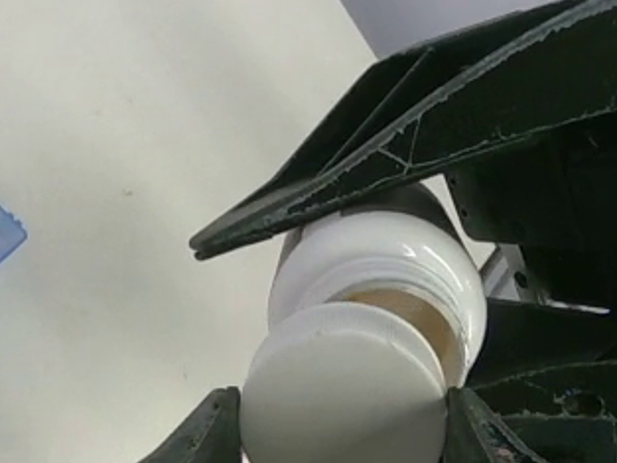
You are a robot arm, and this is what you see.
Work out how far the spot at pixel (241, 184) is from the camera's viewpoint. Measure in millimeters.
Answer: 513 millimeters from the camera.
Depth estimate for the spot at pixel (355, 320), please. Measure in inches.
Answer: Roughly 5.3 inches.
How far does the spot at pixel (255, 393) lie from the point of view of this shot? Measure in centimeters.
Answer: I'd say 13.7 centimeters.
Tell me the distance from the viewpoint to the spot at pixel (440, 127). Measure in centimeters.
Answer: 16.5 centimeters, roughly.
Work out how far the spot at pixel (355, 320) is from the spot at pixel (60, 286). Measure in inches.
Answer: About 11.5 inches.
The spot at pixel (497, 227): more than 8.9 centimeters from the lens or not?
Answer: yes
